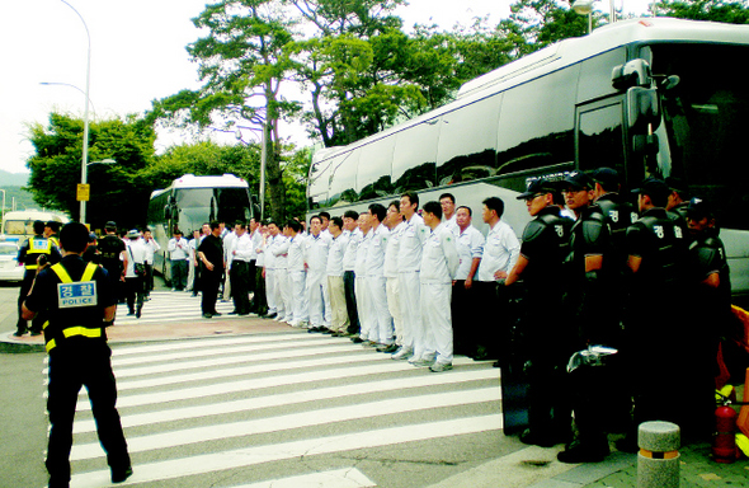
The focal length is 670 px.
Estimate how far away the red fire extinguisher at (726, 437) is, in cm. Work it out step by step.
Edges: (725, 405), (725, 463)
Real size: about 39.1 cm
Apparent size = 463 - 405 = 58 px
Depth = focal length * real size / apparent size = 670 * 39.1 / 58 = 451.7 cm
